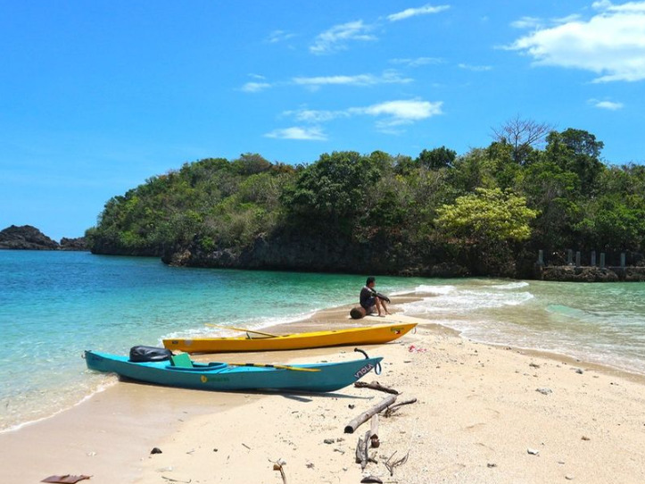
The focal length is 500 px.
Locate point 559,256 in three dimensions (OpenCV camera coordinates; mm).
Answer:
(16673, 1032, 34574)

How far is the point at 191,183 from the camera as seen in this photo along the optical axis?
7122 cm

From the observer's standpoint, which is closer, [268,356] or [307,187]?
[268,356]

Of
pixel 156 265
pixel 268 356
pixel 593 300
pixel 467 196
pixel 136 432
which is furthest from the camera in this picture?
pixel 156 265

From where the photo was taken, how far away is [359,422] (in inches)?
209

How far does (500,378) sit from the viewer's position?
727 cm

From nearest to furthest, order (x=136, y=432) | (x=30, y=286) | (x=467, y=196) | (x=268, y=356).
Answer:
(x=136, y=432), (x=268, y=356), (x=30, y=286), (x=467, y=196)

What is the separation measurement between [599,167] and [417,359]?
41.7 metres

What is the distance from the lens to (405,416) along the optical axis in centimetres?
564

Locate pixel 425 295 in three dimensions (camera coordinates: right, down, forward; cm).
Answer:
(441, 227, 2139)

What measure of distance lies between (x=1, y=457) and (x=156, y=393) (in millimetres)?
2285

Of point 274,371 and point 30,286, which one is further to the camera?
point 30,286

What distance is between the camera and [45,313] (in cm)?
1482

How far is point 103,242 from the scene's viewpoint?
76.9m

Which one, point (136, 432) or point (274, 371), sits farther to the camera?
point (274, 371)

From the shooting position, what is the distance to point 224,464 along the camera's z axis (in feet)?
14.9

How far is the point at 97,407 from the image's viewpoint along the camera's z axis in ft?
21.4

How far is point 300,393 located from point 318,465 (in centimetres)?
242

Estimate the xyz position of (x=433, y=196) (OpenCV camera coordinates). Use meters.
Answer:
(8.54, -3.47, 38.41)

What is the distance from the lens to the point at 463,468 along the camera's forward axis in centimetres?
424

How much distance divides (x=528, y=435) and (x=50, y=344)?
30.8 ft

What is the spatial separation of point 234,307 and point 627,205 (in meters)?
31.5

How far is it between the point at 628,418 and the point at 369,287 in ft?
26.4
